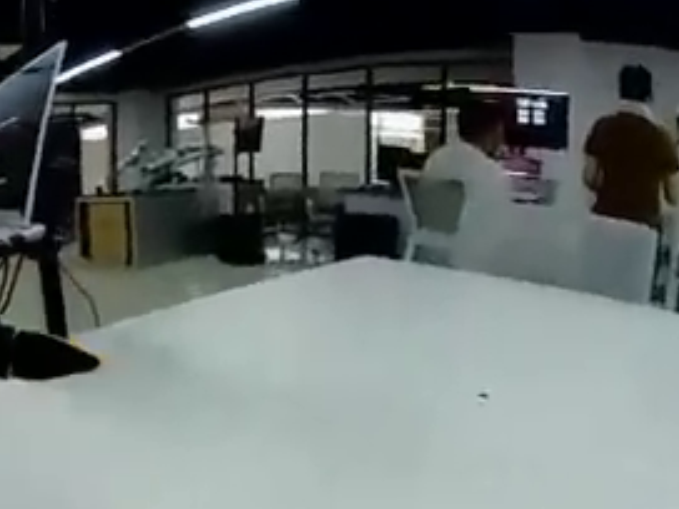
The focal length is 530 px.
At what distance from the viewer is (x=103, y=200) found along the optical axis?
4538 millimetres

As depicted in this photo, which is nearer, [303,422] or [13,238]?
[303,422]

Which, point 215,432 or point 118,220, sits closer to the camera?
point 215,432

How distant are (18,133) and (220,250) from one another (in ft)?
14.335

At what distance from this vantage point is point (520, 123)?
10.552 feet

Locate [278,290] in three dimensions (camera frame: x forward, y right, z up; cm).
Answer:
(89.7, -10.4, -6.1)

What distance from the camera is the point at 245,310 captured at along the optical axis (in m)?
0.771

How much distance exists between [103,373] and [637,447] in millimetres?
540

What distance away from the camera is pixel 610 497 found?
0.319 m

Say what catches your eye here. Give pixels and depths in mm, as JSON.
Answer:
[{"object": "laptop", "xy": [21, 93], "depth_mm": 663}]

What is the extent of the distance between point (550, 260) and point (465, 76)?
176.64 inches

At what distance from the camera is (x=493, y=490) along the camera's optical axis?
33.4 centimetres

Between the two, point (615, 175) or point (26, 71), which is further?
point (615, 175)

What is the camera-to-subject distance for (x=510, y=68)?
4.899 m

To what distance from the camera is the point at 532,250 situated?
1.082m

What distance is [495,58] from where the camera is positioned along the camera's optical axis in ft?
16.209

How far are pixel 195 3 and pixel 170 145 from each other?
60.19 inches

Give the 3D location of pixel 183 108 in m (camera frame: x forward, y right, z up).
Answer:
(5.293, -1.591, 1.598)
